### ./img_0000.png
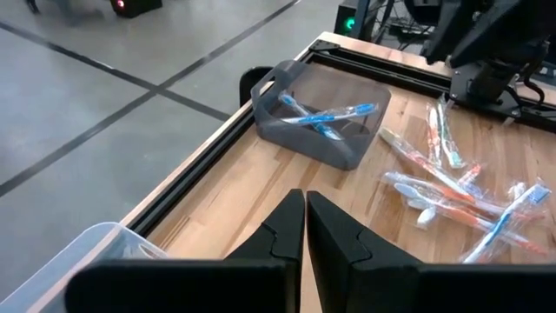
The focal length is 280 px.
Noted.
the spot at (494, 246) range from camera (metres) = 0.34
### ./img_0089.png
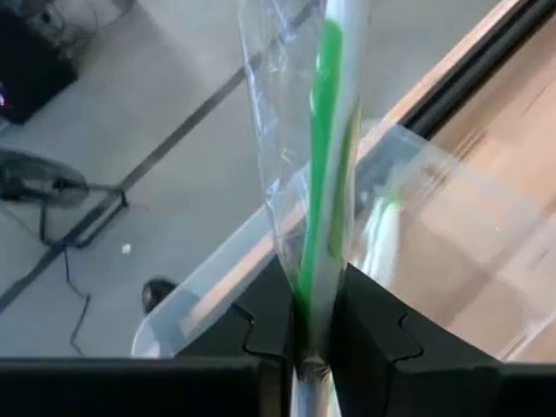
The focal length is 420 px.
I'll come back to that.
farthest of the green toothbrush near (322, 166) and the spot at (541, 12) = spot at (541, 12)
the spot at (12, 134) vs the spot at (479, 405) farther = spot at (12, 134)
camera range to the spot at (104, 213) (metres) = 1.71
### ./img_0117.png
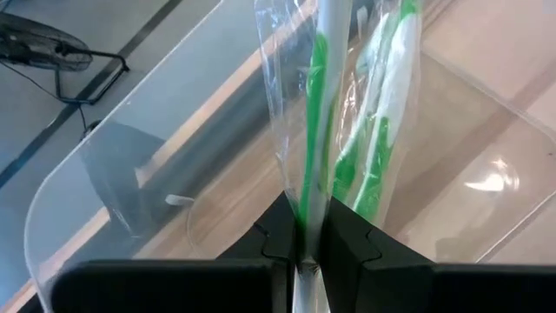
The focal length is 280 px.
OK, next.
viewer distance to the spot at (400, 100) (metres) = 0.12
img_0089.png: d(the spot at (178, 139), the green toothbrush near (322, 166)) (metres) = 1.81
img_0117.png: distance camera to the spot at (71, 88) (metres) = 1.50
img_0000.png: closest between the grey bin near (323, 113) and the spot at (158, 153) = grey bin near (323, 113)
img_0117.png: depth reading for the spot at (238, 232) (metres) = 0.16
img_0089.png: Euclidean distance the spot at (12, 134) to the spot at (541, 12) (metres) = 2.71
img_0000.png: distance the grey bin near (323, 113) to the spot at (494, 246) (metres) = 0.30
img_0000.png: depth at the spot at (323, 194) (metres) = 0.40
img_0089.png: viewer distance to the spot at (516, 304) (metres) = 0.24
